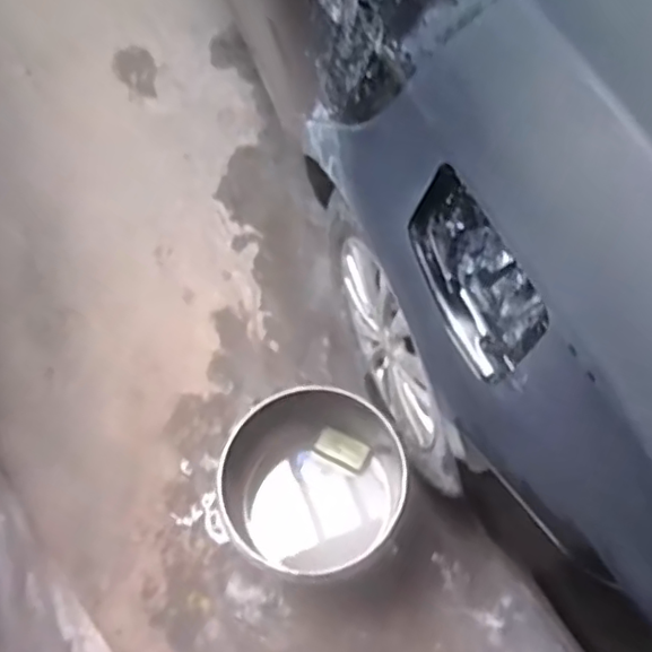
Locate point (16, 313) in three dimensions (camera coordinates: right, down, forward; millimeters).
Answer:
(-726, -29, 1641)

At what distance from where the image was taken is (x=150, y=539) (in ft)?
4.563

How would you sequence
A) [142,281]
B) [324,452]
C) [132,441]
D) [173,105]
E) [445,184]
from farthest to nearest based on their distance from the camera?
[173,105]
[142,281]
[132,441]
[324,452]
[445,184]

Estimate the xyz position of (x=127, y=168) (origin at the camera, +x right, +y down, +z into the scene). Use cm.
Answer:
(-53.2, -42.1, 186.9)

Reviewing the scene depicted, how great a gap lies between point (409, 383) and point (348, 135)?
466 mm

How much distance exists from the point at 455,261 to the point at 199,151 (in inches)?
48.21

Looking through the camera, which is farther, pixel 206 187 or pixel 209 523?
pixel 206 187

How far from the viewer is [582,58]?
2.027 ft

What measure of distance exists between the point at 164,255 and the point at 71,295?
0.237 m

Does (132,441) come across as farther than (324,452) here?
Yes

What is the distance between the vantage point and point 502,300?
772 mm

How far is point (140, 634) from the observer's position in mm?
1317

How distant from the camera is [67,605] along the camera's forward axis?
129.7 cm

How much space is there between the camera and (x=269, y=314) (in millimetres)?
1633

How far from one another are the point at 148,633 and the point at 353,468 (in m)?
0.509

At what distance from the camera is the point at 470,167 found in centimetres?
71.5

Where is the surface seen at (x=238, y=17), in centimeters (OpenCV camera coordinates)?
(-19.8, -70.6, 159.2)

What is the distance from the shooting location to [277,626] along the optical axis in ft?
4.388

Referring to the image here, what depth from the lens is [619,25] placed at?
0.590 metres

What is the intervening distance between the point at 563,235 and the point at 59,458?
3.836ft

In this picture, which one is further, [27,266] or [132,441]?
[27,266]

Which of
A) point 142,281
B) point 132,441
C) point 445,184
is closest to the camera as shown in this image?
point 445,184

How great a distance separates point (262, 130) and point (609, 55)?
134.9 cm
